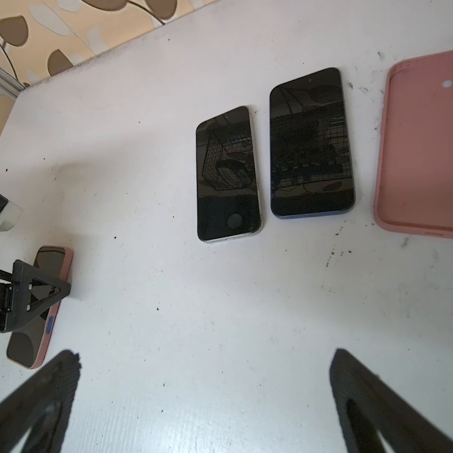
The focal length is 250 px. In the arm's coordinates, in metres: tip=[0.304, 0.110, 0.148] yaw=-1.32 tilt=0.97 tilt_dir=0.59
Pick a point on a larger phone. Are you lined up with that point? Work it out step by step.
Larger phone: pixel (312, 142)
Where the gripper would land if lowered straight down: (274, 353)
Gap right in the image ≈ 0.059 m
Gap up in the image ≈ 0.172 m
Image right, in the arm's axes = (cos(yaw), sin(yaw)) = (cos(-1.32), sin(-1.32)) = (0.248, -0.969)
Image up, in the arm's axes = (-sin(yaw), cos(yaw)) = (0.969, 0.248)
Move = gap right × image right + gap up × image up = 0.059 × (0.248, -0.969) + 0.172 × (0.969, 0.248) = (0.181, -0.015) m
Goal = tip + move = (0.304, 0.110) + (0.181, -0.015) = (0.485, 0.095) m
Distance to move = √(0.181² + (-0.015)²) = 0.182 m
Lined up (within 0.02 m)? 0.182 ≥ 0.02, so no
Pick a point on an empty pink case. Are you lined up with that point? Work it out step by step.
Empty pink case: pixel (435, 157)
Where the gripper would land if lowered straight down: (274, 353)
Gap right in the image ≈ 0.143 m
Gap up in the image ≈ 0.131 m
Image right, in the arm's axes = (cos(yaw), sin(yaw)) = (cos(-1.32), sin(-1.32)) = (0.248, -0.969)
Image up, in the arm's axes = (-sin(yaw), cos(yaw)) = (0.969, 0.248)
Move = gap right × image right + gap up × image up = 0.143 × (0.248, -0.969) + 0.131 × (0.969, 0.248) = (0.162, -0.106) m
Goal = tip + move = (0.304, 0.110) + (0.162, -0.106) = (0.466, 0.004) m
Distance to move = √(0.162² + (-0.106)²) = 0.194 m
Lined up (within 0.02 m)? 0.194 ≥ 0.02, so no
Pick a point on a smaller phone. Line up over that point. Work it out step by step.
Smaller phone: pixel (227, 174)
Where the gripper would land if lowered straight down: (274, 353)
Gap right in the image ≈ -0.028 m
Gap up in the image ≈ 0.165 m
Image right, in the arm's axes = (cos(yaw), sin(yaw)) = (cos(-1.32), sin(-1.32)) = (0.248, -0.969)
Image up, in the arm's axes = (-sin(yaw), cos(yaw)) = (0.969, 0.248)
Move = gap right × image right + gap up × image up = -0.028 × (0.248, -0.969) + 0.165 × (0.969, 0.248) = (0.153, 0.068) m
Goal = tip + move = (0.304, 0.110) + (0.153, 0.068) = (0.457, 0.178) m
Distance to move = √(0.153² + 0.068²) = 0.167 m
Lined up already (within 0.02 m)? 0.167 ≥ 0.02, so no
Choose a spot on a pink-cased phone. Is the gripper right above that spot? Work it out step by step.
Pink-cased phone: pixel (25, 347)
Where the gripper would land if lowered straight down: (274, 353)
Gap right in the image ≈ -0.327 m
Gap up in the image ≈ 0.004 m
Image right, in the arm's axes = (cos(yaw), sin(yaw)) = (cos(-1.32), sin(-1.32)) = (0.248, -0.969)
Image up, in the arm's axes = (-sin(yaw), cos(yaw)) = (0.969, 0.248)
Move = gap right × image right + gap up × image up = -0.327 × (0.248, -0.969) + 0.004 × (0.969, 0.248) = (-0.077, 0.318) m
Goal = tip + move = (0.304, 0.110) + (-0.077, 0.318) = (0.227, 0.428) m
Distance to move = √((-0.077)² + 0.318²) = 0.327 m
Lined up (within 0.02 m)? 0.327 ≥ 0.02, so no
